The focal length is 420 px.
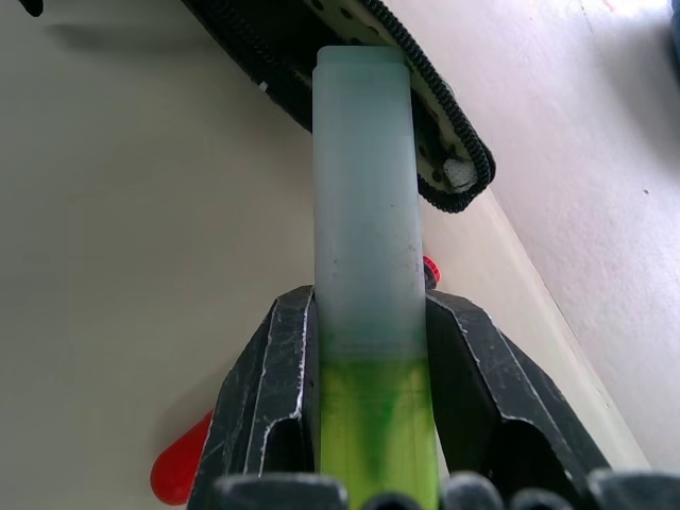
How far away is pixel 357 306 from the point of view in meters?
0.08

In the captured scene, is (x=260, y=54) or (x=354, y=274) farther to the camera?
(x=260, y=54)

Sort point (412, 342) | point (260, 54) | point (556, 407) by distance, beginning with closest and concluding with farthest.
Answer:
point (556, 407)
point (412, 342)
point (260, 54)

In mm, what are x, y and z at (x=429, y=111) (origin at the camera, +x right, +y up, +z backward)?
(23, 35, -100)

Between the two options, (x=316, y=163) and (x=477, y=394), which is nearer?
(x=477, y=394)

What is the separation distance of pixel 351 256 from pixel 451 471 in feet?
0.14

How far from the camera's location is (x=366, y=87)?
93mm

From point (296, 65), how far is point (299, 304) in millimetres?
67

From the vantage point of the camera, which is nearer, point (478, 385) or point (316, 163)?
point (478, 385)

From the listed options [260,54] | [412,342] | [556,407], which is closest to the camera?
[556,407]

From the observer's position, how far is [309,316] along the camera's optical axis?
7.9 cm

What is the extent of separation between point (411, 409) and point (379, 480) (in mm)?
14

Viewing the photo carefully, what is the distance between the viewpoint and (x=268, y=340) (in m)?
0.07

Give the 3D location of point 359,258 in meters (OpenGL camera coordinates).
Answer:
(0.005, -0.001, -0.085)

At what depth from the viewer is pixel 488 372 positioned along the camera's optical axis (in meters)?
0.06

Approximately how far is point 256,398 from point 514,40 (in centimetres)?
29.2

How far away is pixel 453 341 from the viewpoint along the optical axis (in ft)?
0.24

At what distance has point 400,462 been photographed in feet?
0.26

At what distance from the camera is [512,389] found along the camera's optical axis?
61 millimetres

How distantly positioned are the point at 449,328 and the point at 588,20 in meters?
0.35

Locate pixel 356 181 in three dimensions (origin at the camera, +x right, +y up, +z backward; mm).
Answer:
(5, 15, -88)

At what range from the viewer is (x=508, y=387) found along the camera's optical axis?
61 millimetres
